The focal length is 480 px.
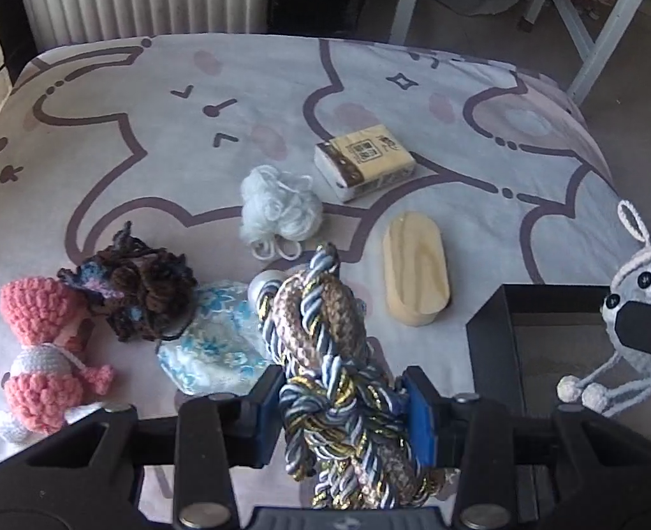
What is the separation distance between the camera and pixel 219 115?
0.455m

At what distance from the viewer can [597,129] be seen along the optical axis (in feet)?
2.670

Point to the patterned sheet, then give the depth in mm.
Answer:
(155, 132), 439 mm

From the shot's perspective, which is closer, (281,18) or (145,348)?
(145,348)

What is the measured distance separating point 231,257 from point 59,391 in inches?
6.67

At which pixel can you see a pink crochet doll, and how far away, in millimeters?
[40, 349], 278 millimeters

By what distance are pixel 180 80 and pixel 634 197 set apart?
2.508 feet

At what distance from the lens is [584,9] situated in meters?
1.100

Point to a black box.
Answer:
[549,343]

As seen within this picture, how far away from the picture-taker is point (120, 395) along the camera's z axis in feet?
1.013

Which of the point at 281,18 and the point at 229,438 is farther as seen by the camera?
the point at 281,18

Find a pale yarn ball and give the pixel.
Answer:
(276, 203)

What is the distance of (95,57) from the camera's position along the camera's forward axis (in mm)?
492

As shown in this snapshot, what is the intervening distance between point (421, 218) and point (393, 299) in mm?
78

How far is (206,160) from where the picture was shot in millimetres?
423

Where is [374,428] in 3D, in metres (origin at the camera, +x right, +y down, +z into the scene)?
(0.013, 0.043, 0.119)

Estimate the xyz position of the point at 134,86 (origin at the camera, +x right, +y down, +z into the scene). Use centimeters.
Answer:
(-21.2, -19.5, 46.9)

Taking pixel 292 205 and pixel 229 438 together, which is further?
pixel 292 205

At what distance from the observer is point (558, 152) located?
0.497 metres

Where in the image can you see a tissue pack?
(365, 160)

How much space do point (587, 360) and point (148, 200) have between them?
0.406m

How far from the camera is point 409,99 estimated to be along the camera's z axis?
502 mm

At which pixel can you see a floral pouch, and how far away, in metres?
[219, 343], 0.310 metres
